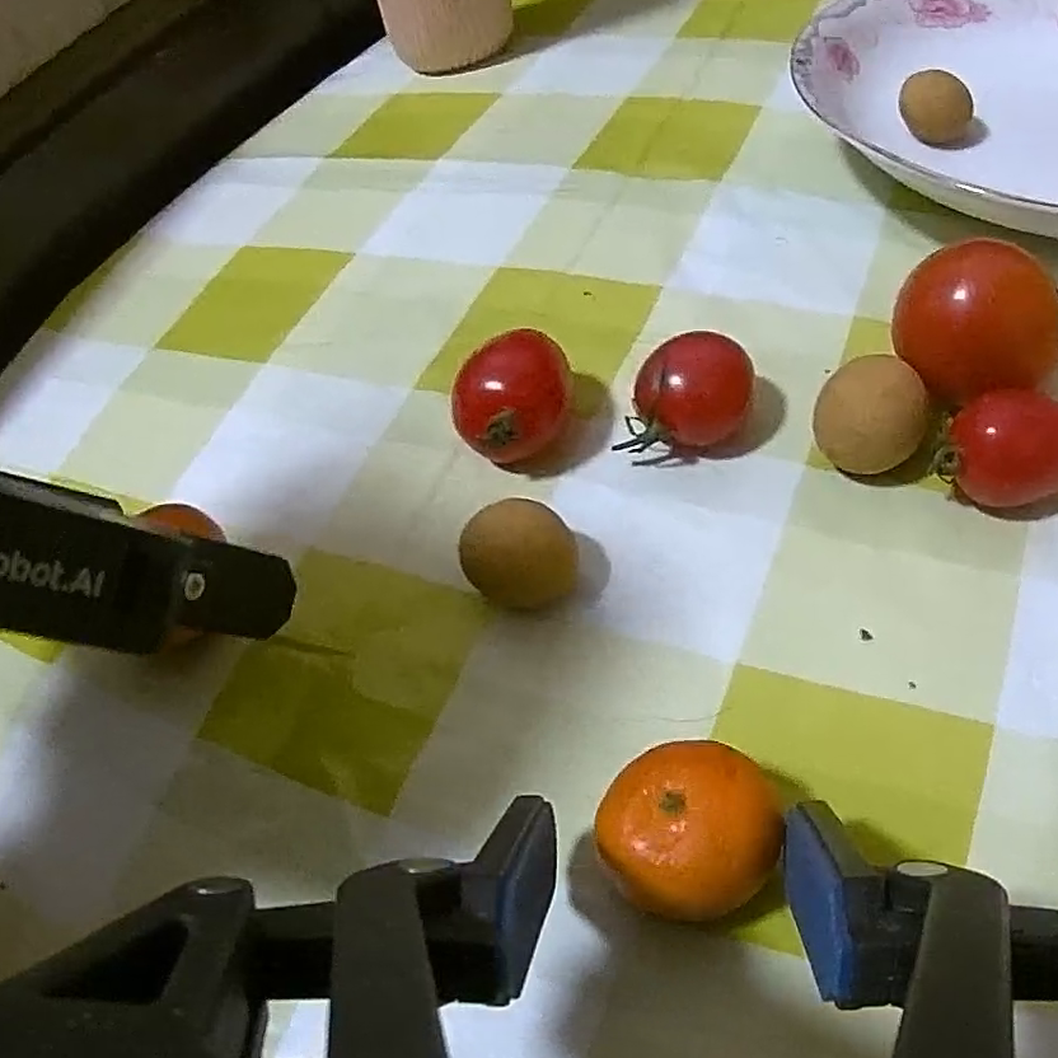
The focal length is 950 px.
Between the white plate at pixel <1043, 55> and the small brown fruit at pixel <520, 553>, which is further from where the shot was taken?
I think the white plate.
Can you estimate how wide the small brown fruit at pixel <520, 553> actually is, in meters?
My estimate is 0.027m.
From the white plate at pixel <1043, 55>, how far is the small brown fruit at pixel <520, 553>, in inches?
I'd say 11.7in.
